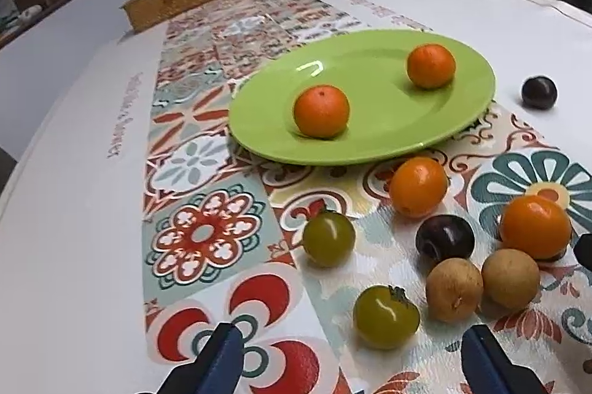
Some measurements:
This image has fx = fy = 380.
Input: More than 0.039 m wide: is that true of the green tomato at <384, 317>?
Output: No.
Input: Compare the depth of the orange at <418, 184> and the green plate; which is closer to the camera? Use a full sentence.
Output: Comparing how far the orange at <418, 184> and the green plate are from the camera, the nearer is the orange.
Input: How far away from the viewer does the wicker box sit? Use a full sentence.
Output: From the viewpoint of this photo, the wicker box is 0.768 m away.
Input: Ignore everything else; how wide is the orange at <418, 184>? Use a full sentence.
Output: The real width of the orange at <418, 184> is roughly 0.035 m.
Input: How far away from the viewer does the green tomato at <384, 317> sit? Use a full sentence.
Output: The camera is separated from the green tomato at <384, 317> by 0.152 m.
